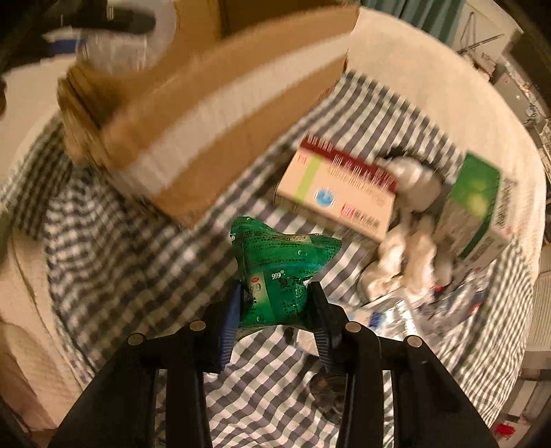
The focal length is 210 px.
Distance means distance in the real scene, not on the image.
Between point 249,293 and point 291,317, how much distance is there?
2.3cm

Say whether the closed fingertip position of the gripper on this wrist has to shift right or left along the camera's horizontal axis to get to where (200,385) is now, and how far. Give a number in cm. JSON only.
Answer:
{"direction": "left", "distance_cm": 2.2}

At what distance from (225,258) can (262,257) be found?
88 millimetres

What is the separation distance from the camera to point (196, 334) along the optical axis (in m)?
0.06

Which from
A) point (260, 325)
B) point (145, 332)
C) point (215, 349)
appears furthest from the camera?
point (145, 332)

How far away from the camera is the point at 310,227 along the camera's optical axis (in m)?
0.19

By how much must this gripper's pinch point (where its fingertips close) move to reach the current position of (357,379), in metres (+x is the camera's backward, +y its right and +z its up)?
(0.086, 0.021, -0.004)

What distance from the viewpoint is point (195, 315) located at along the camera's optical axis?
0.16m

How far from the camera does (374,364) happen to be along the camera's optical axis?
4.8 centimetres

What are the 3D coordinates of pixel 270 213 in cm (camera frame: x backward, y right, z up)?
(-19.0, -0.5, 1.5)

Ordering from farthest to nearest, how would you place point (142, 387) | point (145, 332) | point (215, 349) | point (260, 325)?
point (145, 332)
point (260, 325)
point (215, 349)
point (142, 387)

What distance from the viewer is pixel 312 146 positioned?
6.94 inches

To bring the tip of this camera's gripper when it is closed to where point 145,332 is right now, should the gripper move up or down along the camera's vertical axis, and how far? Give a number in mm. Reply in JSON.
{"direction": "down", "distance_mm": 57}

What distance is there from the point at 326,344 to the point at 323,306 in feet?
0.07

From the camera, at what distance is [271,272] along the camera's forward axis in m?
0.10

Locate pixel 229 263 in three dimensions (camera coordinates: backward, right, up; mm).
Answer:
(-177, -40, -29)

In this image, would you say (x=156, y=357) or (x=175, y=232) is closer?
(x=156, y=357)

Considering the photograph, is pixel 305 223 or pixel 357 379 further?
pixel 305 223

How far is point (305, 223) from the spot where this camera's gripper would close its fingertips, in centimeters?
7.8

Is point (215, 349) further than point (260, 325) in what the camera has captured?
No

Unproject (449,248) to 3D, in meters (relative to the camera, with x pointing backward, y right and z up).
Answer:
(-0.149, 0.164, -0.018)

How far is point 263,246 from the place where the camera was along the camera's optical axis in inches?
4.06

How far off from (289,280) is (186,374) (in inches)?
2.37

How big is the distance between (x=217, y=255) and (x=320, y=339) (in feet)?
0.42

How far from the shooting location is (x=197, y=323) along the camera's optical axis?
0.07m

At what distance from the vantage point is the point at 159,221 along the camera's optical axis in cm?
18.2
